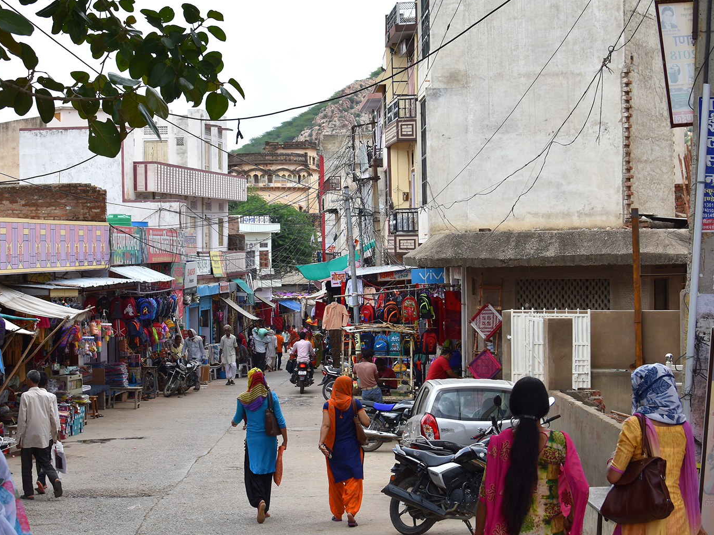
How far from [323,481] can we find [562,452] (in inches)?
305

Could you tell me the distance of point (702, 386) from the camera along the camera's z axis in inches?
285

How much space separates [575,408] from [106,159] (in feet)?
106

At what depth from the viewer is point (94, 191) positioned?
26359 millimetres

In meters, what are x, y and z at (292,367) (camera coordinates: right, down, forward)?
(-1.92, 2.94, 27.35)

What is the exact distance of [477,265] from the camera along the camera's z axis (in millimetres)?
19332

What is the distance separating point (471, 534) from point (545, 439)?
4536 mm

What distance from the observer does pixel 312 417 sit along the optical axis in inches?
794

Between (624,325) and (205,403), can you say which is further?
(205,403)

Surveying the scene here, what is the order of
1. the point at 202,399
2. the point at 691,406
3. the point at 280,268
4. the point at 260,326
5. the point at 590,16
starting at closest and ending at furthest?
1. the point at 691,406
2. the point at 590,16
3. the point at 202,399
4. the point at 260,326
5. the point at 280,268

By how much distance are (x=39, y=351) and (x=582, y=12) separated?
43.5 feet

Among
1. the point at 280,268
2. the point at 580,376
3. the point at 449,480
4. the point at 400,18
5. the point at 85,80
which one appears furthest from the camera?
the point at 280,268

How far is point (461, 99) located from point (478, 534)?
16.5 m

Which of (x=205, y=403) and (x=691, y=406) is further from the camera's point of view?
(x=205, y=403)

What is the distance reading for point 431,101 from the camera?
20848mm

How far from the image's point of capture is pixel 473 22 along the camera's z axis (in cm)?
2079

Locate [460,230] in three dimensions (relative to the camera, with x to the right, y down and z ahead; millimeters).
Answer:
(2311, -831, 20973)

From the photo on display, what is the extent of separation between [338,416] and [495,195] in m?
12.1

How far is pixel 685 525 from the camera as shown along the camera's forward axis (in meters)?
5.15

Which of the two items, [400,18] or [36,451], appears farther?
[400,18]

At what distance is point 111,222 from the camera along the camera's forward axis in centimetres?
2987

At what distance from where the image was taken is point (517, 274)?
1992 centimetres

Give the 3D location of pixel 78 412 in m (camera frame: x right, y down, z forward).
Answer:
(-5.44, 2.83, 17.92)
